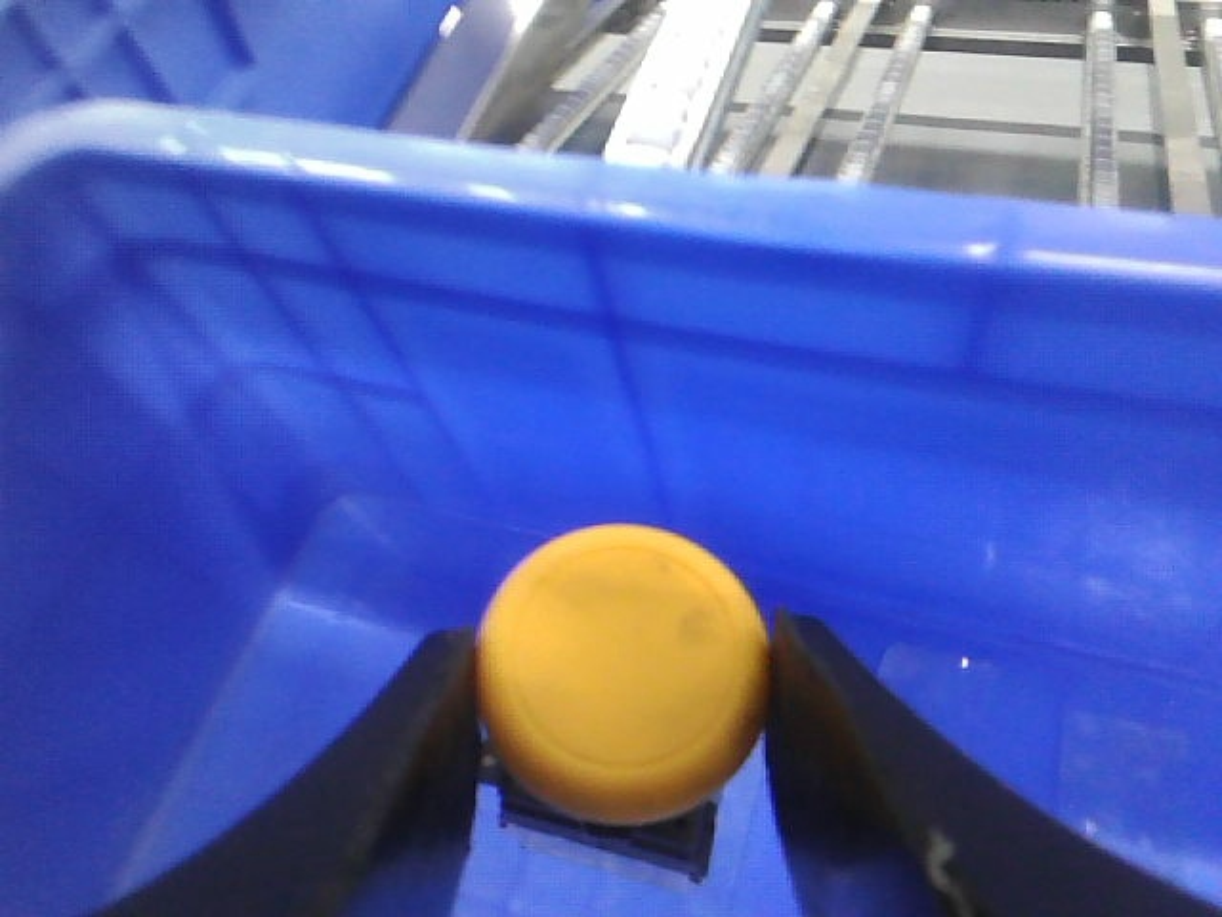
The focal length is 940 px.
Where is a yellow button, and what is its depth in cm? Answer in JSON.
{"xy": [621, 658], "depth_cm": 11.6}
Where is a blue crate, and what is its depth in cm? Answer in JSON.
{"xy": [325, 367], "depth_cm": 25.5}
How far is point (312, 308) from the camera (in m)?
0.23
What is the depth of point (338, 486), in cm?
32.4
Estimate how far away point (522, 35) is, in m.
0.46
